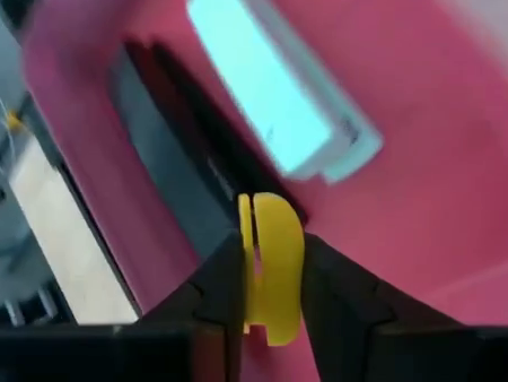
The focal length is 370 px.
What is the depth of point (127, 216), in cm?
20.9
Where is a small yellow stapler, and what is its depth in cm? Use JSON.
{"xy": [270, 267], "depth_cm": 9.1}
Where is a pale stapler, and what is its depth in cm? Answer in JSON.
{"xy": [277, 94], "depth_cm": 15.0}
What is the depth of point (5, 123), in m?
2.010
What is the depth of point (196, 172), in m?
0.174
